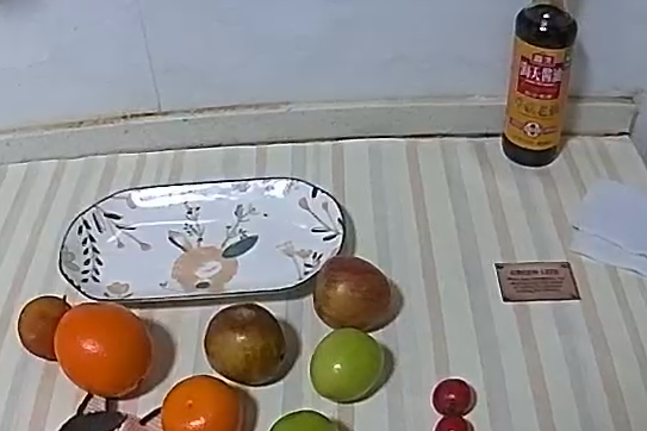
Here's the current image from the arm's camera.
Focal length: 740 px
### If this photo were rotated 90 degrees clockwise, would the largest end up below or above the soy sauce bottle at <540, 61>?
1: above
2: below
1

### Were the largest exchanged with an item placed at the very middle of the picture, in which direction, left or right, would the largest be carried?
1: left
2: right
2

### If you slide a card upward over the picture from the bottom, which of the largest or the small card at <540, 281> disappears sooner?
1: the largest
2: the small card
1

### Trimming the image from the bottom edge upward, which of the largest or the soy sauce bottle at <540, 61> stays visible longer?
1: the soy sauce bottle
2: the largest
1

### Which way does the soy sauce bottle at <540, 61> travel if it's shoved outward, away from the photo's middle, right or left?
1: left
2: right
2

